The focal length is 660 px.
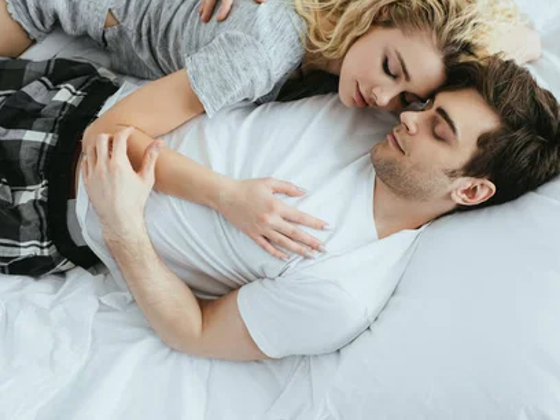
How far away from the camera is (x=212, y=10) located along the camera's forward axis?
1195mm

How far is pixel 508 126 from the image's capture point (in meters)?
1.05

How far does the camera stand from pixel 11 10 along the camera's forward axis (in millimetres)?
1317

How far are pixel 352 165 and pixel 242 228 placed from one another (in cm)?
23

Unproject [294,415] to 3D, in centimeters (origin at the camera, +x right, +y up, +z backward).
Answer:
(2, -32, -105)

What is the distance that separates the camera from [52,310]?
1141 millimetres

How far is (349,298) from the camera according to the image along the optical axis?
102 centimetres

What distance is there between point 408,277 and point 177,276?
0.40 m

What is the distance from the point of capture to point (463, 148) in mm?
1050

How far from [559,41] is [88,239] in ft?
3.27

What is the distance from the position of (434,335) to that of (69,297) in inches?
24.7

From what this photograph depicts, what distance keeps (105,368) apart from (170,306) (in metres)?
0.15

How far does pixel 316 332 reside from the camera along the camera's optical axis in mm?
1022

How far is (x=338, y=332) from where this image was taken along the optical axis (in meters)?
1.03

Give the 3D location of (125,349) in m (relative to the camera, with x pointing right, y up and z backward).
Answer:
(-0.26, -0.23, -1.12)

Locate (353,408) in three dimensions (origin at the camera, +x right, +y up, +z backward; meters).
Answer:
(0.11, -0.30, -1.01)

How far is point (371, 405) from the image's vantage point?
1003 millimetres

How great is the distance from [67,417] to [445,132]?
741mm
